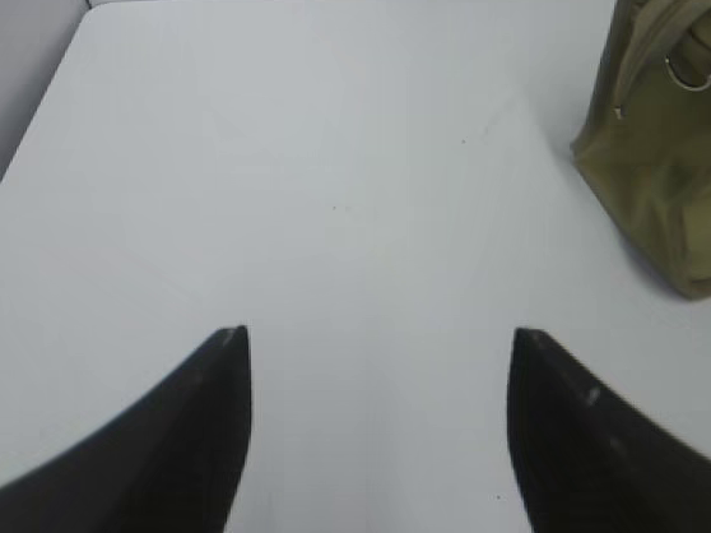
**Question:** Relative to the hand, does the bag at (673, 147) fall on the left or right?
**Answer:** right

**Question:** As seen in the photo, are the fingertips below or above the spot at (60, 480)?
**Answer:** above

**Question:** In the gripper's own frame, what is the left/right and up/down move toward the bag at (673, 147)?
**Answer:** right: 18.9 cm, down: 3.2 cm

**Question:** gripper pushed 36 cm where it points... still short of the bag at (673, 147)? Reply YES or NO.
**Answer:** NO

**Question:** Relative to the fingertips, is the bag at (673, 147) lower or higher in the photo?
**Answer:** higher

